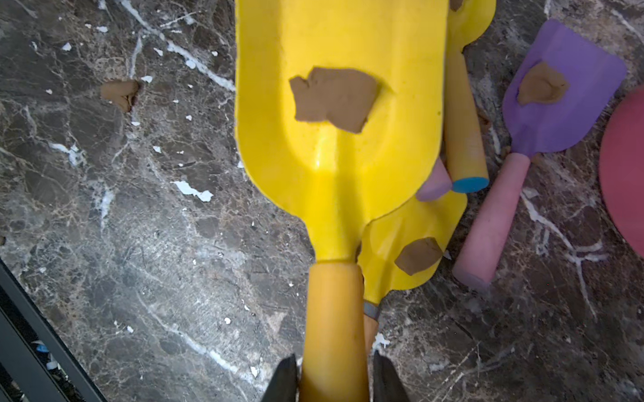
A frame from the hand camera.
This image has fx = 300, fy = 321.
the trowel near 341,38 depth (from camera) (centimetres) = 10.3
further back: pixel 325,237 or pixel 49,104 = pixel 49,104
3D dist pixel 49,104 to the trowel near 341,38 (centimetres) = 26.3
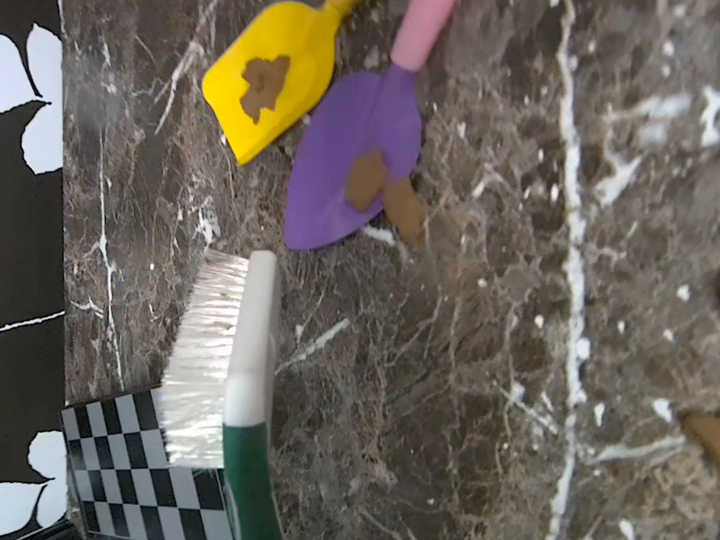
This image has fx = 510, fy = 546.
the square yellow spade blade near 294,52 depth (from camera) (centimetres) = 31.5
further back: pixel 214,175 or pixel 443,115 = pixel 214,175
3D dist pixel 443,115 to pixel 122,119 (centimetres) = 30.3
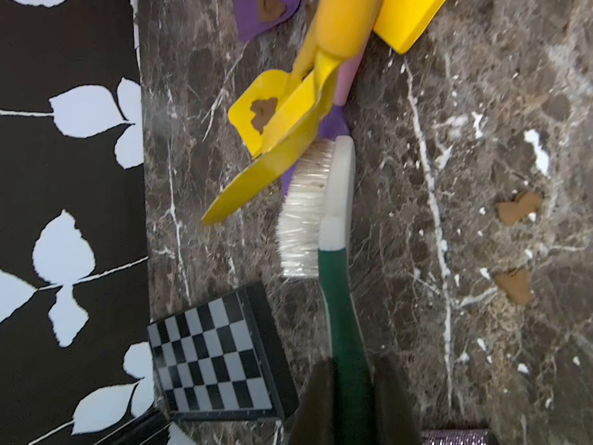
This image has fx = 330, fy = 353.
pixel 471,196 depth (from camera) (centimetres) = 24.2
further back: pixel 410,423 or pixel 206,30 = pixel 206,30
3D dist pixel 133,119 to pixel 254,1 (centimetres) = 35.4
